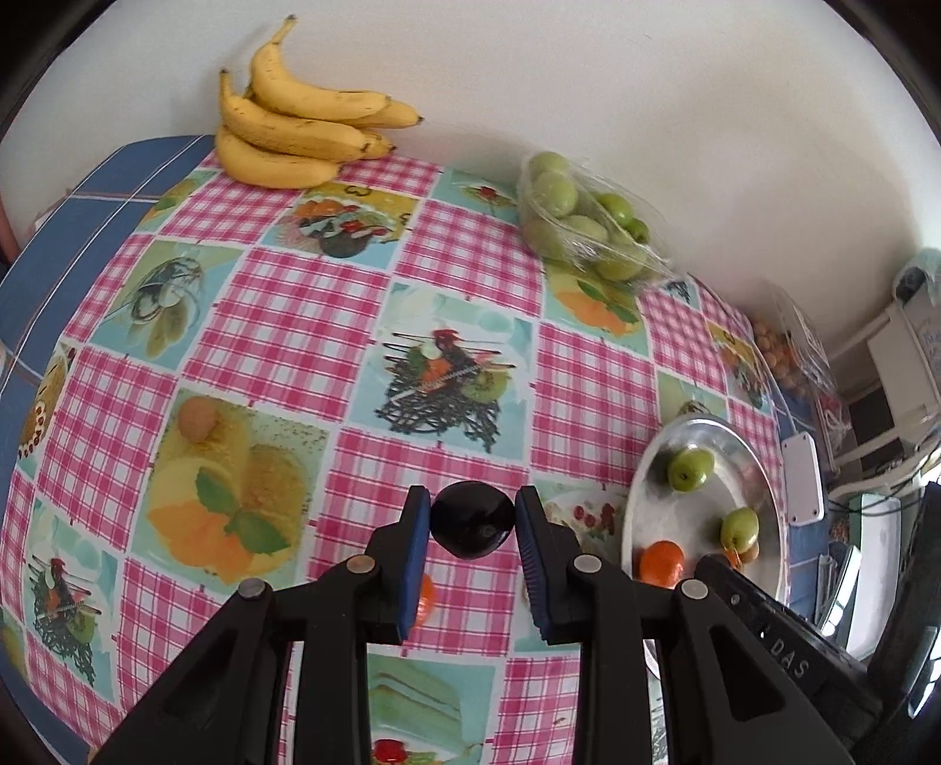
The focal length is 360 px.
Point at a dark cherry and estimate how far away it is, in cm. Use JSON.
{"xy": [472, 526], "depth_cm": 11.3}
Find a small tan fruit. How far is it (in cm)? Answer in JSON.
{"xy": [197, 418], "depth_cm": 16.8}
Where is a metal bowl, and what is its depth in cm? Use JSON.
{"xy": [646, 465], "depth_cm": 22.5}
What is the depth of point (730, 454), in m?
0.282
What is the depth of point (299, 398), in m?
0.210
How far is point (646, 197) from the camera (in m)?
0.357
